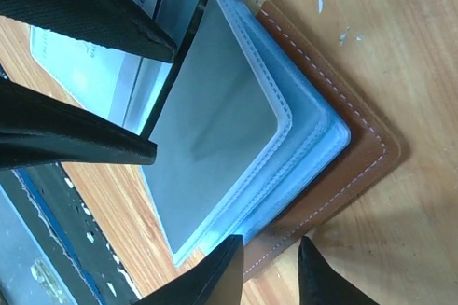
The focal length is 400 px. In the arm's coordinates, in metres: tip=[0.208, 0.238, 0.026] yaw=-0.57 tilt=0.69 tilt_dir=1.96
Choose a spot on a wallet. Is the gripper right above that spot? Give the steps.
Wallet: pixel (277, 145)
Going straight down, the gripper lands at: (272, 240)
Error right in the picture ~ 0.009 m
Error up in the picture ~ 0.042 m
Picture right, in the arm's axes = (cos(yaw), sin(yaw)) = (cos(-0.57), sin(-0.57)) = (0.842, -0.540)
Picture up, in the arm's axes = (-sin(yaw), cos(yaw)) = (0.540, 0.842)
Move = error right * picture right + error up * picture up = 0.009 * (0.842, -0.540) + 0.042 * (0.540, 0.842) = (0.030, 0.031) m
Target = tip + move = (0.208, 0.238) + (0.030, 0.031) = (0.238, 0.269) m
Distance to move = sqrt(0.030**2 + 0.031**2) = 0.043 m
Lined up (within 0.02 m)? 0.043 >= 0.02, so no
